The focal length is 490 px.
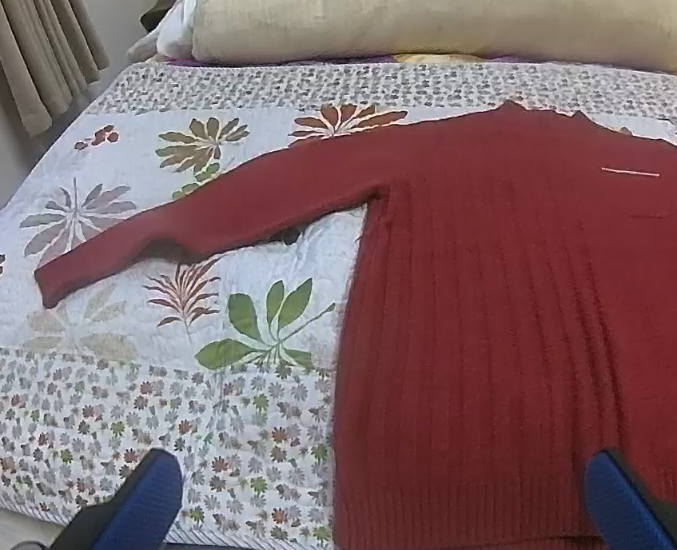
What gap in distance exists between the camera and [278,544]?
32.4 cm

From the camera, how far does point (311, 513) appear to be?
0.342 m

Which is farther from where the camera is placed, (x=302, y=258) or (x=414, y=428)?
(x=302, y=258)

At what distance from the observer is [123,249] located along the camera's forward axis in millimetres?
503

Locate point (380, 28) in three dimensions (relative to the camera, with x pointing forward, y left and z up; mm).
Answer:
(806, -65, 447)

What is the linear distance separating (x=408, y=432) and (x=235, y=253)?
266 mm

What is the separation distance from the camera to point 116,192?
0.616 m

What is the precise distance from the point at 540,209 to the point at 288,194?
28.2 cm

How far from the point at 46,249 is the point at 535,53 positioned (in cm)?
86.2

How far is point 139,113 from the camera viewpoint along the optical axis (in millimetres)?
752

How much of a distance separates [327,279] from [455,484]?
0.717 feet

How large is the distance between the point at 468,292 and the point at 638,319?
0.528 feet

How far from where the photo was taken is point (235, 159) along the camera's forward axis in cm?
64.2

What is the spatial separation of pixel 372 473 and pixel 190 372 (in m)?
0.188

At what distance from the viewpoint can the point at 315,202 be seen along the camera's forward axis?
20.96 inches

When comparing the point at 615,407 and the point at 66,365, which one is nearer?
the point at 615,407

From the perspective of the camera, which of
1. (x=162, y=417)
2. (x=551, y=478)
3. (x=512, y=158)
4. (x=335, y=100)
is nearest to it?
(x=551, y=478)

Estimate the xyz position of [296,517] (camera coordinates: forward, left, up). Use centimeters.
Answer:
(34.0, 3.5, -18.3)

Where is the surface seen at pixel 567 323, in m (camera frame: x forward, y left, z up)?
(0.389, -0.196, -0.039)

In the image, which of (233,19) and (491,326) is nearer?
(491,326)

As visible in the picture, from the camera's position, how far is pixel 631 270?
42.6cm

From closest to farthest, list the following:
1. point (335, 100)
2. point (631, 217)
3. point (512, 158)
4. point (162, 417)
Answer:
point (162, 417) → point (631, 217) → point (512, 158) → point (335, 100)

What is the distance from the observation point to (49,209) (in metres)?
0.582
